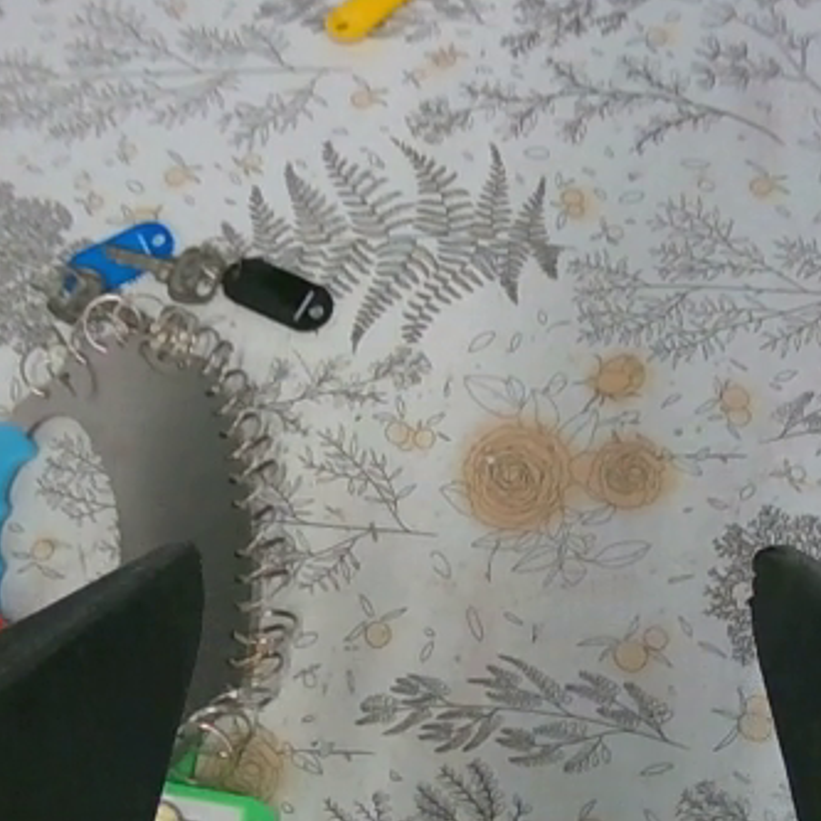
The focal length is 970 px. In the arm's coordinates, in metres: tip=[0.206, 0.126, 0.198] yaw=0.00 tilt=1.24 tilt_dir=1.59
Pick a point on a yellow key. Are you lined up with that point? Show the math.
Yellow key: at (368, 8)
Where the gripper would land if lowered straight down: (515, 707)
Gap right in the image ≈ -0.063 m
Gap up in the image ≈ 0.305 m
Image right, in the arm's axes = (cos(yaw), sin(yaw)) = (cos(0.00), sin(0.00)) = (1.000, 0.000)
Image up, in the arm's axes = (-sin(yaw), cos(yaw)) = (0.000, 1.000)
Move = gap right × image right + gap up × image up = -0.063 × (1.000, 0.000) + 0.305 × (0.000, 1.000) = (-0.063, 0.305) m
Goal = tip + move = (0.206, 0.126) + (-0.063, 0.305) = (0.143, 0.431) m
Distance to move = √((-0.063)² + 0.305²) = 0.311 m
Lined up (within 0.02 m)? 0.311 ≥ 0.02, so no
